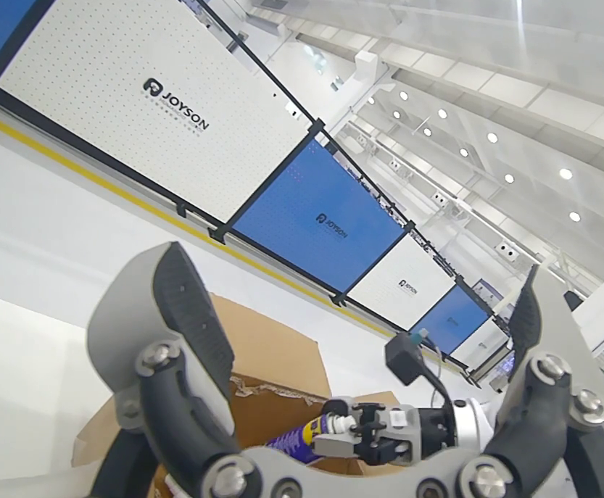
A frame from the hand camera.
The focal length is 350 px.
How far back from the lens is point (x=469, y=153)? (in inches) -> 352.6 in.
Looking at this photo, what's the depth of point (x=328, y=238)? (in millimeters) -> 3185 mm.
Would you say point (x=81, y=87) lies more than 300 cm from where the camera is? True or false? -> False.
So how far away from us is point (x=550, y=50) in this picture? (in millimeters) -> 6499 mm.
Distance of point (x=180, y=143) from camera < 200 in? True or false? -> True.
